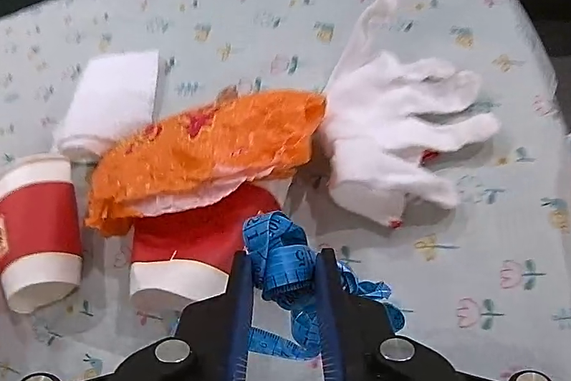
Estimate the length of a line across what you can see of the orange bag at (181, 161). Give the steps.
Actual size ~ 13.0 cm
Opposite edges: (89, 194), (324, 112)
Apparent size = sqrt((324 - 89)**2 + (194 - 112)**2) = 249 px
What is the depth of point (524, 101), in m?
0.245
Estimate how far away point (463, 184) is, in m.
0.228
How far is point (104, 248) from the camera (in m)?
0.255
